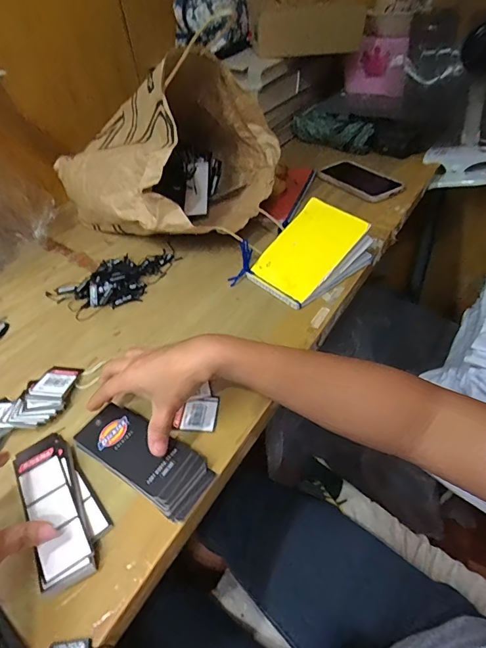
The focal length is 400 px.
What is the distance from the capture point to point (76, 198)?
64.6 centimetres

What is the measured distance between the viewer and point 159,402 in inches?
13.25

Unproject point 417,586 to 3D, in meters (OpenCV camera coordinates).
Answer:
(0.200, 0.300, 0.454)

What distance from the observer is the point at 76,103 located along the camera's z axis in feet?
2.531

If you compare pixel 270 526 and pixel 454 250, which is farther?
pixel 454 250

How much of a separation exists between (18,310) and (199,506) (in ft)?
1.282

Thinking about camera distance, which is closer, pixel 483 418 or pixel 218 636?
pixel 483 418

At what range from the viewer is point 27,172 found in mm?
743

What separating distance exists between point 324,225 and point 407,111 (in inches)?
20.93

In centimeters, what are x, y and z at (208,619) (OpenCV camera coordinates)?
(-4.0, 34.1, 45.8)

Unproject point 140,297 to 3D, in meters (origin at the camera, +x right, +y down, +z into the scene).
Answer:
(-0.142, -0.037, 0.550)

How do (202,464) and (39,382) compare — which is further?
(39,382)

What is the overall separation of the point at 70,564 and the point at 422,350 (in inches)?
40.07

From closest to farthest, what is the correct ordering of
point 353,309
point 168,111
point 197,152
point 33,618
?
point 33,618
point 168,111
point 197,152
point 353,309

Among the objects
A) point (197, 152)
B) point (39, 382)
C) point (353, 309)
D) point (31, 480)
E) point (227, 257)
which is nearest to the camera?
point (31, 480)

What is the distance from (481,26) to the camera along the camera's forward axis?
60.9 centimetres

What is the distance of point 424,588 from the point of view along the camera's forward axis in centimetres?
45.4

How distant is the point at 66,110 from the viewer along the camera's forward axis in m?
0.764

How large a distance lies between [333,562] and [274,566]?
71mm

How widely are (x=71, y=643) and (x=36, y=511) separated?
0.328 feet

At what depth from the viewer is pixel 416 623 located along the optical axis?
0.415 meters

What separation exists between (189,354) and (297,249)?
0.281 m

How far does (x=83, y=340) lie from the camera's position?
49.9cm
